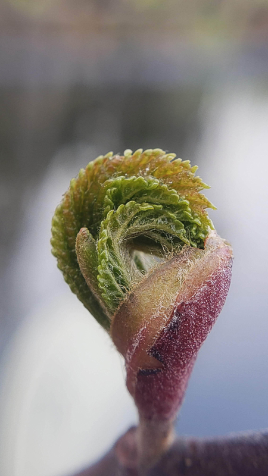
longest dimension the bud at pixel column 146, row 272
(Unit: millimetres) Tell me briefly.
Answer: 13 mm.
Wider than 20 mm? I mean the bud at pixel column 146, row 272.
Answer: no
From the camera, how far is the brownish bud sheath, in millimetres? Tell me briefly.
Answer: About 23 mm.
